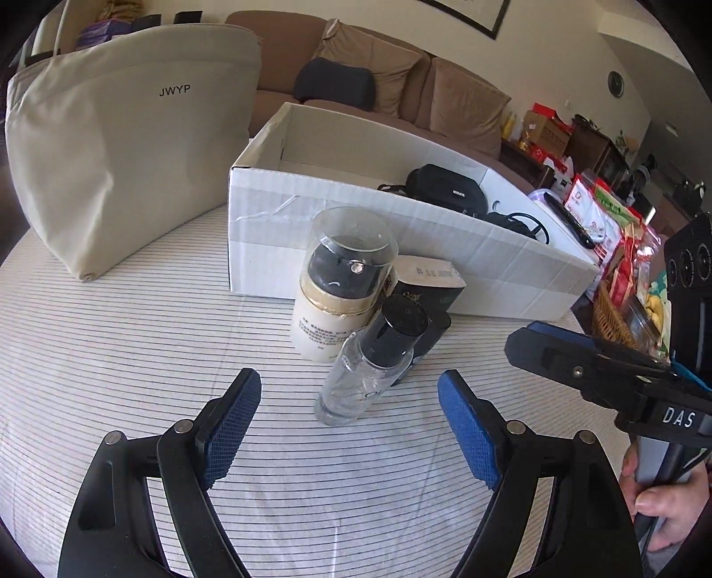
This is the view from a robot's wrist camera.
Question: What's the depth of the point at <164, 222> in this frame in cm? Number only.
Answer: 21.1

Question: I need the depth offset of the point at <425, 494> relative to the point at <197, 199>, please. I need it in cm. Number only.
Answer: -10.1

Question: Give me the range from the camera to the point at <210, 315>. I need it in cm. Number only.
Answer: 18.2

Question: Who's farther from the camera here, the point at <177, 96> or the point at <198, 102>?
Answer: point at <198, 102>

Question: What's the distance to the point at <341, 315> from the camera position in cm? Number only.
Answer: 14.5

